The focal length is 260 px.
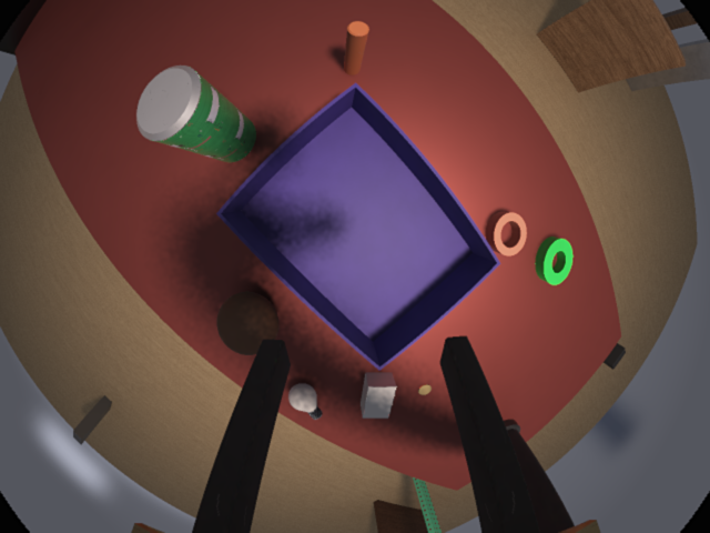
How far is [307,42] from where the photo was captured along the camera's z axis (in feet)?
0.698

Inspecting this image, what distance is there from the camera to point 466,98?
0.792 feet

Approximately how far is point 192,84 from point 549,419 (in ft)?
2.518

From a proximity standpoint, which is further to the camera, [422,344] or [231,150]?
[422,344]

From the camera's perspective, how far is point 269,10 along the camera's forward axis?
7.63 inches

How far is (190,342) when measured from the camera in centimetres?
28.9

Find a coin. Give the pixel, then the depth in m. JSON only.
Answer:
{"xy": [424, 389], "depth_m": 0.331}

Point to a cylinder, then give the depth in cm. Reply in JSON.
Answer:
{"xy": [355, 47], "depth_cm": 17.0}

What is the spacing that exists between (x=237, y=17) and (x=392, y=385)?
497 mm

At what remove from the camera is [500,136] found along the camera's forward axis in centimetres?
25.5

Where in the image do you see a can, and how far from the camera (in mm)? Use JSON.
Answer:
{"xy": [193, 117], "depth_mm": 118}

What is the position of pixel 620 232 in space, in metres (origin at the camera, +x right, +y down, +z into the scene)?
(2.232, -0.284, 1.366)

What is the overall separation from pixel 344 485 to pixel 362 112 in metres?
2.598

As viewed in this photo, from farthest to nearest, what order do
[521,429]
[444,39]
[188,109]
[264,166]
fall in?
[521,429]
[444,39]
[264,166]
[188,109]

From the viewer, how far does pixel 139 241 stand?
251 mm

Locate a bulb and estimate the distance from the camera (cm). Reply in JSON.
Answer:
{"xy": [305, 400], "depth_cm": 28.3}

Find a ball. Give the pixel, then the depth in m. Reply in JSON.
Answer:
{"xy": [246, 322], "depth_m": 0.223}

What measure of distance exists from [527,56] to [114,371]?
369.1 cm

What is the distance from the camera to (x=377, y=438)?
0.354m

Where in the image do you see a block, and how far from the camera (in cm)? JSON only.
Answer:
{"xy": [377, 394], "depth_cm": 29.2}

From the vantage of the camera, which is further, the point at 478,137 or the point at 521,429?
the point at 521,429

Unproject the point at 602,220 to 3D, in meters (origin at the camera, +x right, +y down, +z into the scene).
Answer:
(1.876, -0.348, 1.321)

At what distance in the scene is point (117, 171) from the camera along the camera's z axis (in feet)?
0.735
